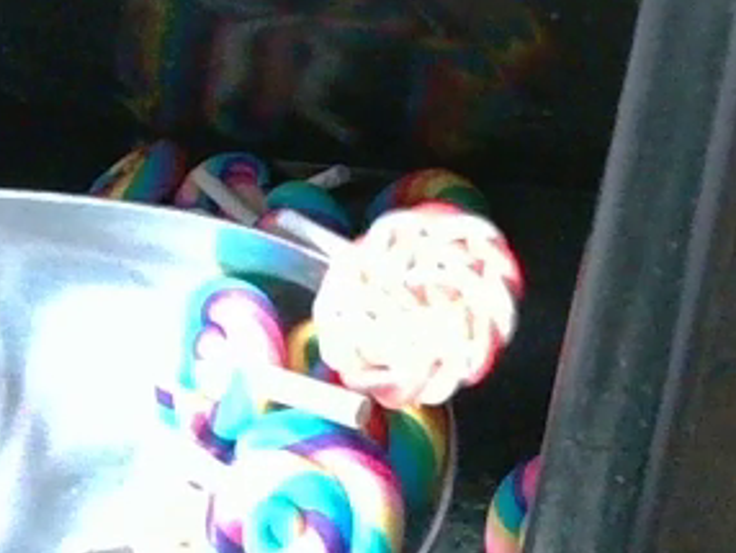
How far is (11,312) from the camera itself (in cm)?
14.5

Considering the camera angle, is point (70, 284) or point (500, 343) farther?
point (70, 284)

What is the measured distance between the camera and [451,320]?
0.114m

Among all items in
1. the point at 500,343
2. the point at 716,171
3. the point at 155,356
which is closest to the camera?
the point at 716,171

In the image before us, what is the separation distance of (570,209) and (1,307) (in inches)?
3.37

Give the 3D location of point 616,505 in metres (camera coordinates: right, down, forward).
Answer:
(0.018, 0.016, 0.070)

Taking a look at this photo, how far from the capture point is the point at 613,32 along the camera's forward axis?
0.098m

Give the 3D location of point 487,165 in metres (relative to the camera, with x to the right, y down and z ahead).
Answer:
(0.020, -0.018, 0.161)

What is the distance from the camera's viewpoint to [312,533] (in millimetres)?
114

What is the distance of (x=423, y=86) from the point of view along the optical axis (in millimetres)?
132

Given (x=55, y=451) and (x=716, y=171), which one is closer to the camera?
(x=716, y=171)

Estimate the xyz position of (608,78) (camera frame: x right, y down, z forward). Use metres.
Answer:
(0.027, -0.022, 0.111)

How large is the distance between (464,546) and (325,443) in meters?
0.052

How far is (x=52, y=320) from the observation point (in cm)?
14.3

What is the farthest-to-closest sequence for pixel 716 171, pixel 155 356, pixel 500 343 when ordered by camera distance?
pixel 155 356 > pixel 500 343 > pixel 716 171

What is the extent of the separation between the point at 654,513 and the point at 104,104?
0.476ft

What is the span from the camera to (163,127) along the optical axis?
0.194m

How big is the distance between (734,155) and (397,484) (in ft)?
0.201

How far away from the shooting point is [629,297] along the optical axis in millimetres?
72

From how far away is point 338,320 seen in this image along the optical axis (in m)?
0.121

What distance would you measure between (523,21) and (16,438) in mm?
89

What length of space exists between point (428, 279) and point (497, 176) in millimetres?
53

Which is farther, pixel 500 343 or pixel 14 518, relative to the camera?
pixel 14 518
